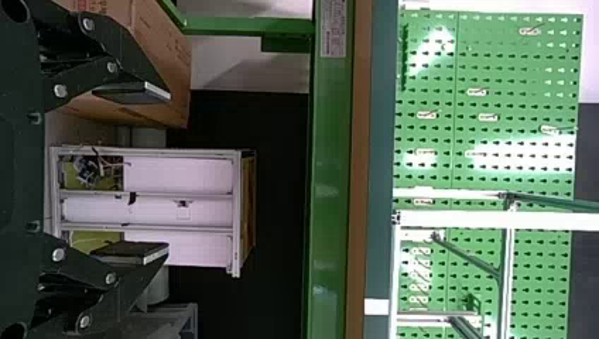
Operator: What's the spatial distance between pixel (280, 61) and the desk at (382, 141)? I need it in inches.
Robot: about 43.2 inches
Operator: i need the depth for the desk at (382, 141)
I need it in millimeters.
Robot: about 353 millimeters
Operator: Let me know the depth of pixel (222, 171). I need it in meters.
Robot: about 0.863 meters
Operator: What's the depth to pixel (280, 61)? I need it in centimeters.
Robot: about 133.7 centimeters
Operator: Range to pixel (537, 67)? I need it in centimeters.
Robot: about 122.1 centimeters
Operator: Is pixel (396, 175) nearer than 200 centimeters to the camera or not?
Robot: yep
